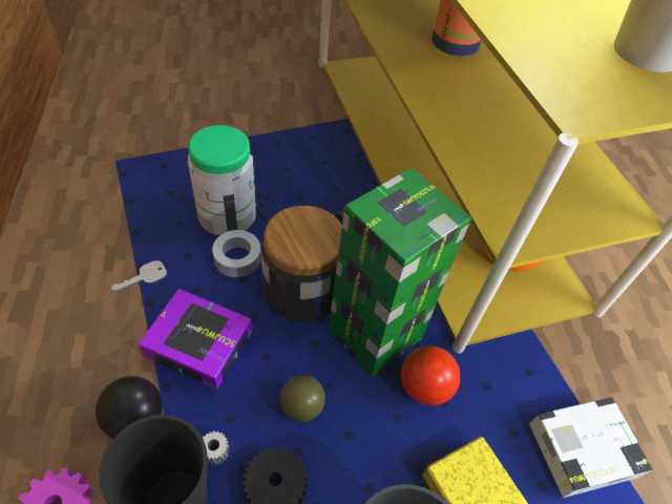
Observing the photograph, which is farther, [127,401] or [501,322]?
[501,322]

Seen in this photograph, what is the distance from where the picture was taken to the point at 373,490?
1.640 feet

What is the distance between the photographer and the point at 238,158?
1.891 ft

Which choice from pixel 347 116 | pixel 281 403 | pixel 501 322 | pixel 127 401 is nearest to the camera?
pixel 127 401

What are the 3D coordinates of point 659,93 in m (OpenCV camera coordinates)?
(0.235, -0.115, 0.403)

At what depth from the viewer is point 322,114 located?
81.1cm

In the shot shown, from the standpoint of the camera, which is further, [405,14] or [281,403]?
[405,14]

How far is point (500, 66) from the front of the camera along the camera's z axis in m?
0.660

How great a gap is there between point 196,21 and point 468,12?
24.39 inches

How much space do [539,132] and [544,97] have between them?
212mm

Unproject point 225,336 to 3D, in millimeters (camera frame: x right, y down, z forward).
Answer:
(-110, 84, 552)

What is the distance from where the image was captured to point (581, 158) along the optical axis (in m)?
0.571

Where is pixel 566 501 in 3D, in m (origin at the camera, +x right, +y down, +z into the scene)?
(0.210, 0.227, 0.507)

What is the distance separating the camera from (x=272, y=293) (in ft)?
1.875

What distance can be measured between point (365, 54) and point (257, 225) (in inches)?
15.86

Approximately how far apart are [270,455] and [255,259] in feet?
0.711

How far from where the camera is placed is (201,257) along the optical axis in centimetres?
64.0

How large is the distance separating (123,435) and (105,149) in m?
0.444

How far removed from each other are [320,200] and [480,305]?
272 mm

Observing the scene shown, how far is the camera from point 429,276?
470 millimetres

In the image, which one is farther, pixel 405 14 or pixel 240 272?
pixel 405 14

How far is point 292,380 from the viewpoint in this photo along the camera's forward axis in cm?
51.8

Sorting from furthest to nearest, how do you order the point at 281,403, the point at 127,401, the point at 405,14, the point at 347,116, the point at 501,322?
the point at 347,116 > the point at 405,14 > the point at 501,322 > the point at 281,403 > the point at 127,401
